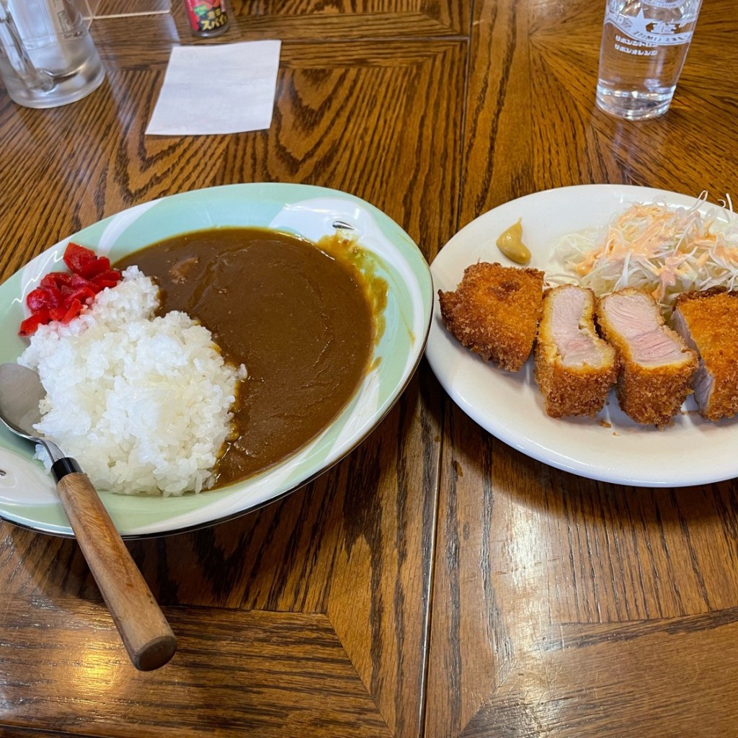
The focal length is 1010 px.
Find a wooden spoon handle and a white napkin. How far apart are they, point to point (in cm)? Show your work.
Wooden spoon handle: pixel (117, 575), depth ≈ 37.8 cm
White napkin: pixel (217, 89), depth ≈ 71.9 cm
Difference in the image plane ≈ 27.7 cm
Depth difference = 71.9 - 37.8 = 34.1 cm
Straight-line distance = √(difference in the image plane² + depth difference²) = √(27.7² + 34.1²) = 43.9 cm
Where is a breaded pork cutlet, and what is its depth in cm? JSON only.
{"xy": [646, 357], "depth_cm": 46.8}
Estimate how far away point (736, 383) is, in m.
0.448
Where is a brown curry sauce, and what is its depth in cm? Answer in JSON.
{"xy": [272, 330], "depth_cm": 50.2}
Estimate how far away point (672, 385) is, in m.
0.454
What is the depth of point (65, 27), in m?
0.700
